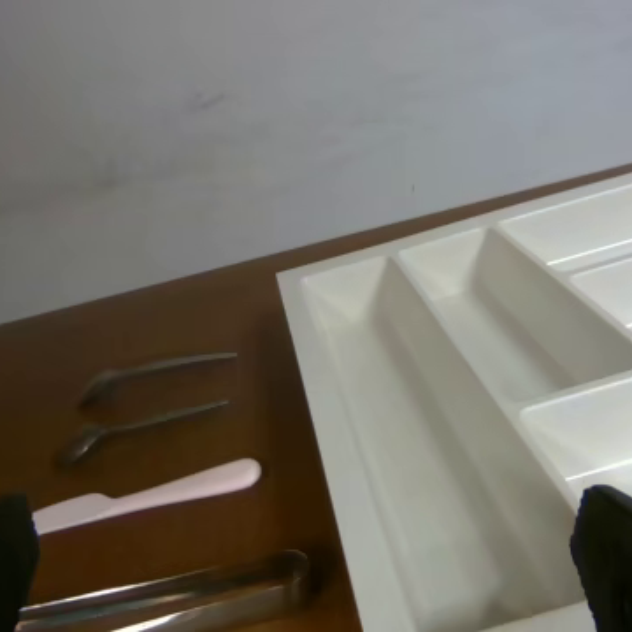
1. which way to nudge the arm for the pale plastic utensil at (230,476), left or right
Left
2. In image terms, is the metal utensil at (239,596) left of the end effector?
Yes
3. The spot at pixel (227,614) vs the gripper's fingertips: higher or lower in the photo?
Lower
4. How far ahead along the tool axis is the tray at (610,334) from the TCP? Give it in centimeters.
20.2cm
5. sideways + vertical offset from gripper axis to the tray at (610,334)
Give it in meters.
Right by 0.163m, then down by 0.072m
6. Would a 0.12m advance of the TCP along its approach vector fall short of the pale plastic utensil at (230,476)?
Yes
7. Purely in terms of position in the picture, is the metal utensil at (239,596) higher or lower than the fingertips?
Lower
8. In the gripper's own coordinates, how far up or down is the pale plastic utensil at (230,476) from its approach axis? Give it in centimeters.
Down by 16.5cm
